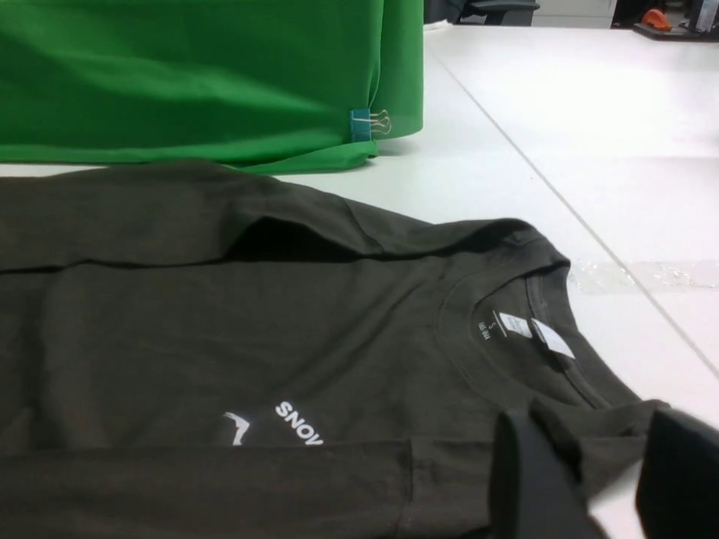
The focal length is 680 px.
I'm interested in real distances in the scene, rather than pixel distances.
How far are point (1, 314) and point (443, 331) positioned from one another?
270 millimetres

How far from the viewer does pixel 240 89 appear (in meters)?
0.629

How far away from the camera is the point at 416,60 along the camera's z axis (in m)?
0.680

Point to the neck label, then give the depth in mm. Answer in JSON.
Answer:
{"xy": [551, 337], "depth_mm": 415}

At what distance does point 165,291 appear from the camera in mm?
440

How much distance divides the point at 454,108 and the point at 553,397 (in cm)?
54.5

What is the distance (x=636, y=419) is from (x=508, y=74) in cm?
75.1

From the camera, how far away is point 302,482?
304 millimetres

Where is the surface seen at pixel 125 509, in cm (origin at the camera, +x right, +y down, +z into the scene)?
(-9.9, 10.2, 28.5)

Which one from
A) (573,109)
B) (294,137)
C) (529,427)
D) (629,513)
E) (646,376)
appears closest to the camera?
(529,427)

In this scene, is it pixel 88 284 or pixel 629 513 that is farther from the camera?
pixel 88 284

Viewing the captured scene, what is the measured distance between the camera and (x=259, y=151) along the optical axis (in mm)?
650

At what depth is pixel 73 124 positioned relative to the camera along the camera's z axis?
0.623 meters

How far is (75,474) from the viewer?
298 mm

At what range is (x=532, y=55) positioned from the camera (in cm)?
112.1

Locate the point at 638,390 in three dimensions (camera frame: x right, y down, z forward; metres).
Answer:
(0.156, 0.068, 0.386)

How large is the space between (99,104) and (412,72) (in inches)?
11.77

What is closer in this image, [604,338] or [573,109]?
[604,338]
